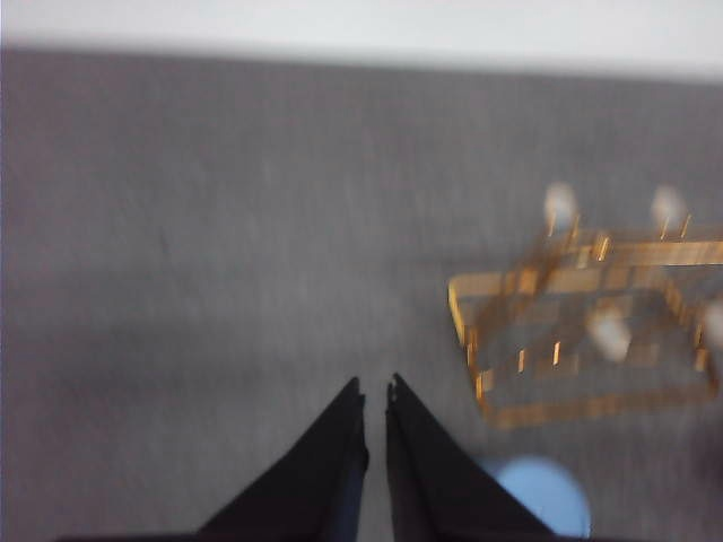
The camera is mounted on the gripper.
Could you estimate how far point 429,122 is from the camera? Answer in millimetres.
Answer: Point 429,122 sits about 611 millimetres away.
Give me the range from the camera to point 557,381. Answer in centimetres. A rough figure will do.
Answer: It's about 46 centimetres away.
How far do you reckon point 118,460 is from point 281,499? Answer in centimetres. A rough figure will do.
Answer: Straight line: 35 centimetres.
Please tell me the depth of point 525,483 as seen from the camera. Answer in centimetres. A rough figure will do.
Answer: It's roughly 29 centimetres from the lens.
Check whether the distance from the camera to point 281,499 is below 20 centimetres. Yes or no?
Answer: Yes.
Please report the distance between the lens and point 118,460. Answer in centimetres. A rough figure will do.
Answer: 36 centimetres from the camera.
